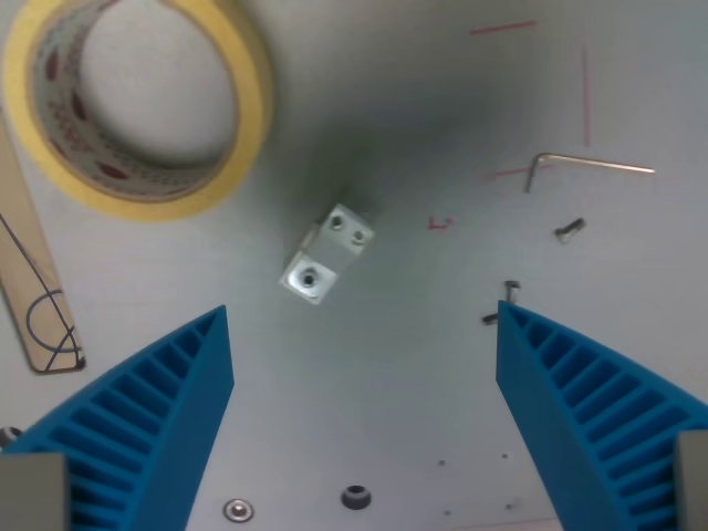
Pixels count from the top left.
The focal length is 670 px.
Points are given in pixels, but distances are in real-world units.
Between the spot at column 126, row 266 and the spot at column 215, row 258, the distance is 2 in.
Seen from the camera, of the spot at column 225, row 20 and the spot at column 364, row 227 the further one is the spot at column 364, row 227.
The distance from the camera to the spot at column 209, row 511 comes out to 16 in.
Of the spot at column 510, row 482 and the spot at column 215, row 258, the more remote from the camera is the spot at column 510, row 482.
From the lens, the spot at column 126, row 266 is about 13 in away.
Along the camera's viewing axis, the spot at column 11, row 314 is 14 in out.
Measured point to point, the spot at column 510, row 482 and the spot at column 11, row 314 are 11 in apart.
